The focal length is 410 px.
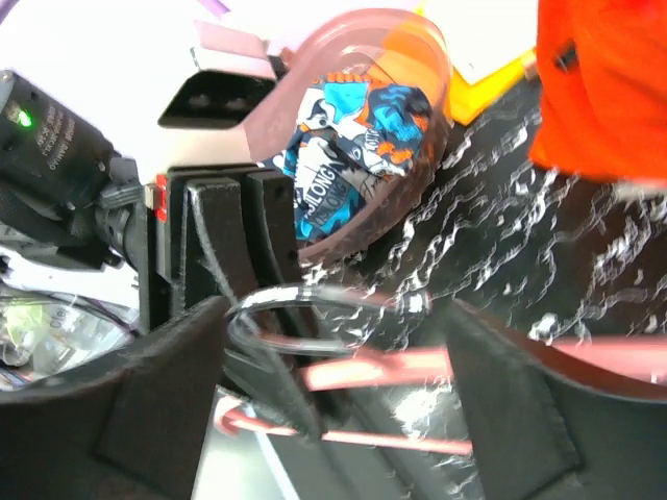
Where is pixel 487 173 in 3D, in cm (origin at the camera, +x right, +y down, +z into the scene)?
(19.9, -10.8, 54.1)

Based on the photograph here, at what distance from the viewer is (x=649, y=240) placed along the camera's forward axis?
0.416 metres

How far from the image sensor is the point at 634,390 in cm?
6.7

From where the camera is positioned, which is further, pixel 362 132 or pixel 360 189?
pixel 360 189

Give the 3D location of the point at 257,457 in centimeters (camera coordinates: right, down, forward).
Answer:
(-10.8, 27.5, 54.9)

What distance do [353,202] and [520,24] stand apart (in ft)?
1.213

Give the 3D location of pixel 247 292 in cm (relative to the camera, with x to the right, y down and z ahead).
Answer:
(-4.0, 1.7, 18.0)

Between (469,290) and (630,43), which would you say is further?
(469,290)

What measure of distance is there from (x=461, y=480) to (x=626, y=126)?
36.5 cm

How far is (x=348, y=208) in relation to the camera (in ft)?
1.732

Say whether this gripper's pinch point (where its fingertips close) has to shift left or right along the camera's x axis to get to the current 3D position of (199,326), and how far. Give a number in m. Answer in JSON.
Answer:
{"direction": "left", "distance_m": 0.039}

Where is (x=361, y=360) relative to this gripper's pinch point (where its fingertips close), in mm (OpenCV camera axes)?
(11, 23, 12)

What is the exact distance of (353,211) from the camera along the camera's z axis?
0.533 m

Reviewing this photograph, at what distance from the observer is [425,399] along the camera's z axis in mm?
469

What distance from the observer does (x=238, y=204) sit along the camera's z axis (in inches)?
7.01

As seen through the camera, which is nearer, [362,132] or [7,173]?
[7,173]

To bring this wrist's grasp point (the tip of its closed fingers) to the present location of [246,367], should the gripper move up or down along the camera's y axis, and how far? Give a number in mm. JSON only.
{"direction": "down", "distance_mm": 32}

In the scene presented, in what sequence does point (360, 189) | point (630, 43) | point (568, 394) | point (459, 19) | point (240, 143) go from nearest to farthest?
point (568, 394) → point (240, 143) → point (630, 43) → point (360, 189) → point (459, 19)

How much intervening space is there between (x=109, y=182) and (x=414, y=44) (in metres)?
0.526

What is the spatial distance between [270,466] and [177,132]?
487 millimetres

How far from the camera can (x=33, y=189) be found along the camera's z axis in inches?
7.83

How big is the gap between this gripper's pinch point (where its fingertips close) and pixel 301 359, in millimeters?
46

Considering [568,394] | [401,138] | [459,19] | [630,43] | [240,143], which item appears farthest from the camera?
[459,19]

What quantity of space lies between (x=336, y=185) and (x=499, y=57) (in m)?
0.319

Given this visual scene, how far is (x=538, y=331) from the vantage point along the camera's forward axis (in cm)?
43.7

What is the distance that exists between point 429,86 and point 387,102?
0.634 feet

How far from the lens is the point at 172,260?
0.579 feet
